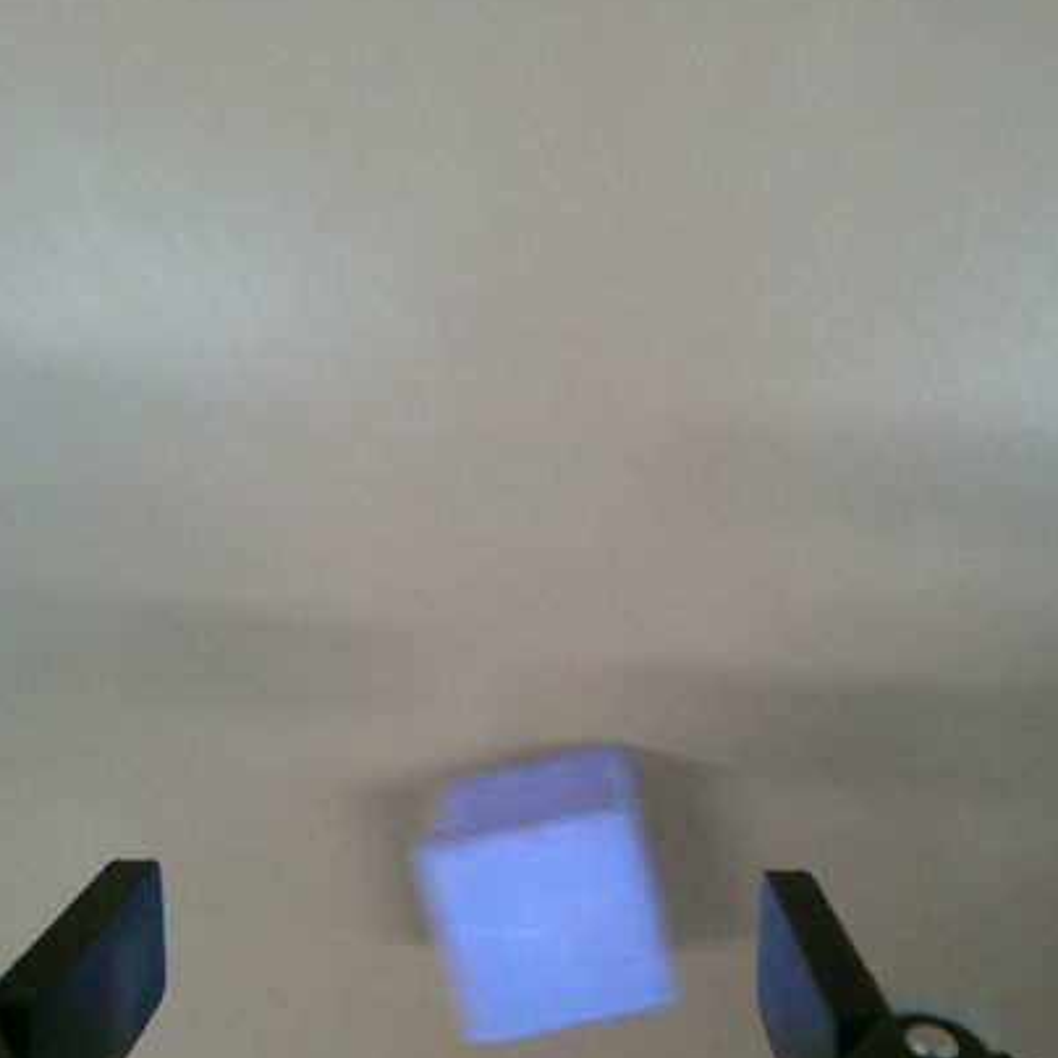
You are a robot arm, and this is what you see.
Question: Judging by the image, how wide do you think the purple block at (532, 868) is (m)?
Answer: 0.068 metres

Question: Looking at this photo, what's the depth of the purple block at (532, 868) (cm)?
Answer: 29.4 centimetres

